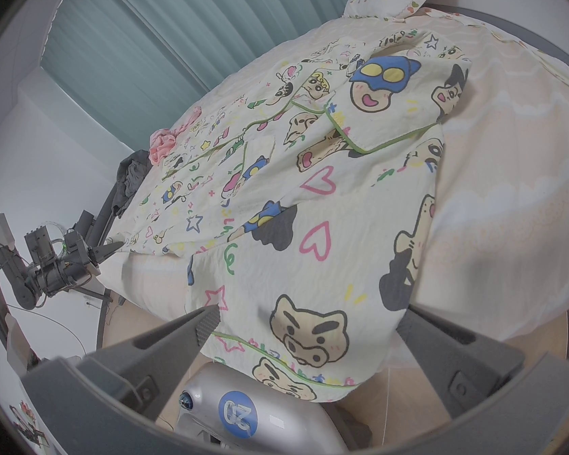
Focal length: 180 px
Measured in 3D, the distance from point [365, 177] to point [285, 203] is 6 cm.
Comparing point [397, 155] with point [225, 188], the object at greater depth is point [225, 188].
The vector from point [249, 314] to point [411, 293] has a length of 10 cm.
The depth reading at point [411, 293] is 7 cm.
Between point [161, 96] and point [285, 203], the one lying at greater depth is point [161, 96].
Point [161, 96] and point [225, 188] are 214 cm apart.
